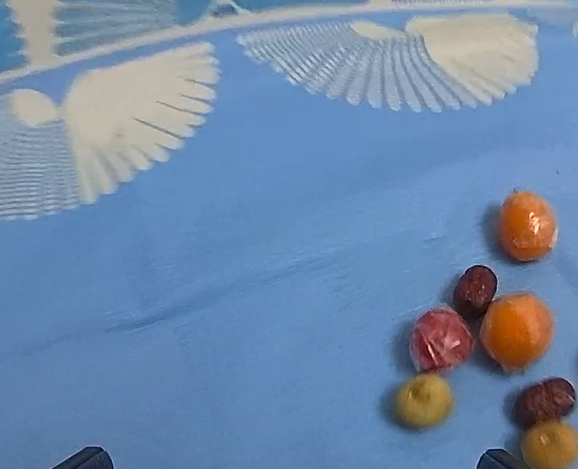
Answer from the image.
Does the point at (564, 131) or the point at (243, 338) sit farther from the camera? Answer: Of the two, the point at (564, 131) and the point at (243, 338), the farther is the point at (564, 131).
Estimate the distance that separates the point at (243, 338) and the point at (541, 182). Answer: The distance from the point at (243, 338) to the point at (541, 182) is 8.9 inches.
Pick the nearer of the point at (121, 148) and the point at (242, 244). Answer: Comparing the point at (121, 148) with the point at (242, 244), the nearer to the camera is the point at (242, 244).
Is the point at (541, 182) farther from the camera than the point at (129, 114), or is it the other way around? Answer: Of the point at (541, 182) and the point at (129, 114), the one farther from the camera is the point at (129, 114).
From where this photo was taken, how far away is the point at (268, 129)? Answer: The point at (268, 129) sits 15.6 inches from the camera.
